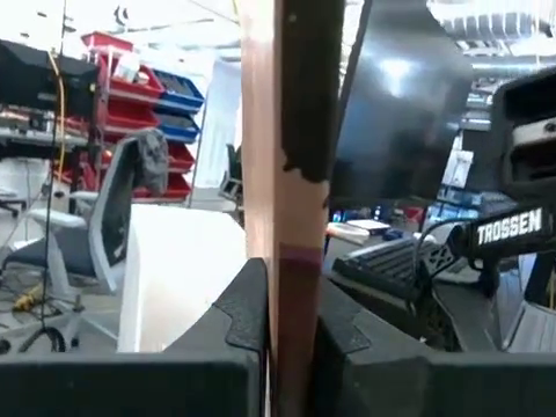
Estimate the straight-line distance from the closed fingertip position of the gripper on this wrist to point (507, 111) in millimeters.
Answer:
172

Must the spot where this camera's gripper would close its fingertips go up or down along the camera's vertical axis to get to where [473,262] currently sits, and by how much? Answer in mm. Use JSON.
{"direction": "down", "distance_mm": 46}

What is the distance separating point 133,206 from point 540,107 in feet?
1.042

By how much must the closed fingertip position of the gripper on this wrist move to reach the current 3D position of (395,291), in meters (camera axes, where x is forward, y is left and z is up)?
(0.567, -0.204, -0.126)

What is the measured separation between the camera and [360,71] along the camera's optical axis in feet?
2.180

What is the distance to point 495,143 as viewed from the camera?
205mm

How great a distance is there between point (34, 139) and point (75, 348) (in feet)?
4.233

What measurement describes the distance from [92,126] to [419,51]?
2.221m

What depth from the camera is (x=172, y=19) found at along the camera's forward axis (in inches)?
178.78

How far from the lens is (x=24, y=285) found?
2.328m

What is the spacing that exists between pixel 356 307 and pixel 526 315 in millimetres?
975

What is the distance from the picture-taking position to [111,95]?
327.9 centimetres

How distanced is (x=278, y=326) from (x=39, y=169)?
4.410 m

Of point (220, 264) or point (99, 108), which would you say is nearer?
point (220, 264)

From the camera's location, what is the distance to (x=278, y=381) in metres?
0.072

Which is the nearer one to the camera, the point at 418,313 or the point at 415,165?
the point at 418,313

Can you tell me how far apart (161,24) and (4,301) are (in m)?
3.698

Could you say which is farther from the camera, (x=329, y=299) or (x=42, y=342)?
(x=42, y=342)

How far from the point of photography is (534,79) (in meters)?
0.197

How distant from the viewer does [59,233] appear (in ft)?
4.979

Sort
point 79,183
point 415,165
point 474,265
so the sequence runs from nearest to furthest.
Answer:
point 474,265, point 415,165, point 79,183

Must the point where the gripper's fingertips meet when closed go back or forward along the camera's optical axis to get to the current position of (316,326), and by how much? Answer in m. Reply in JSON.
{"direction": "back", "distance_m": 0.041}

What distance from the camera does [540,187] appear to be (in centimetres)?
19.1

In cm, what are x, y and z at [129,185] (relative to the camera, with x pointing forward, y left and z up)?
(168.7, 69.5, 10.5)

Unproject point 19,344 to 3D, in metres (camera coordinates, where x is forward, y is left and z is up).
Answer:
(1.755, 1.307, -0.688)

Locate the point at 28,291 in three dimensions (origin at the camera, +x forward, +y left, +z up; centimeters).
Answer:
(225.6, 161.0, -53.5)

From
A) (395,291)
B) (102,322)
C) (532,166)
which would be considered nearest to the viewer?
(532,166)
